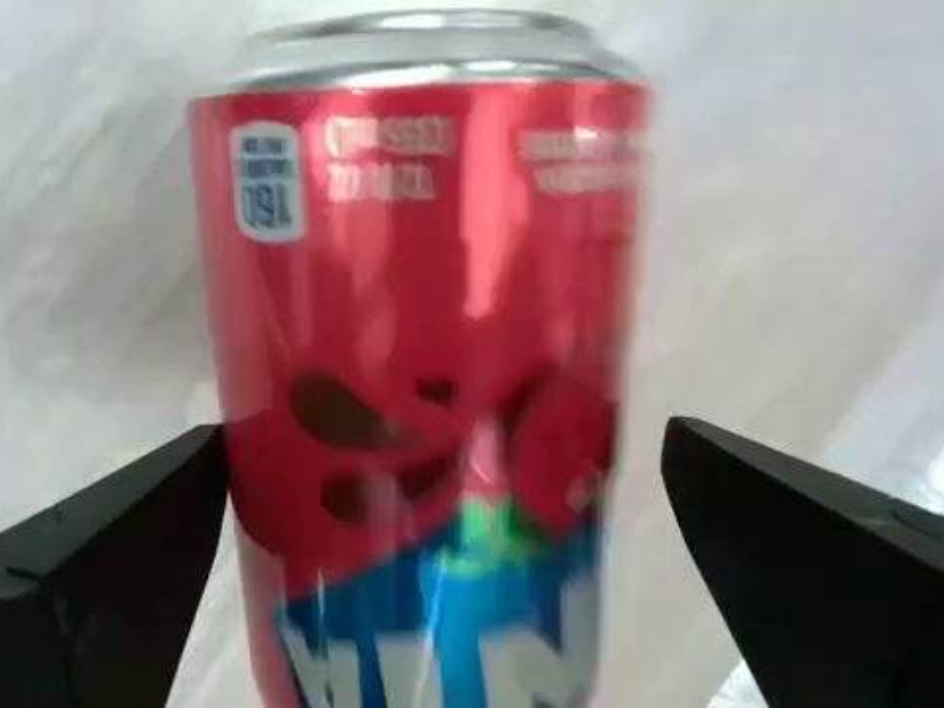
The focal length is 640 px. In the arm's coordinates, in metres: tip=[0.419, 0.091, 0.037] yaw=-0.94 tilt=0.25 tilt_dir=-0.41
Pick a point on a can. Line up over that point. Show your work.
Can: pixel (415, 140)
Going straight down, the gripper lands at: (443, 462)
Error right in the picture ≈ -0.013 m
Error up in the picture ≈ 0.049 m
Picture right, in the arm's axes = (cos(yaw), sin(yaw)) = (cos(-0.94), sin(-0.94)) = (0.590, -0.808)
Picture up, in the arm's axes = (-sin(yaw), cos(yaw)) = (0.808, 0.590)
Move = error right · picture right + error up · picture up = -0.013 · (0.590, -0.808) + 0.049 · (0.808, 0.590) = (0.032, 0.039) m
Target = tip + move = (0.419, 0.091) + (0.032, 0.039) = (0.451, 0.130) m
Distance to move = √(0.032² + 0.039²) = 0.050 m
Already lined up (within 0.02 m)? 0.050 ≥ 0.02, so no
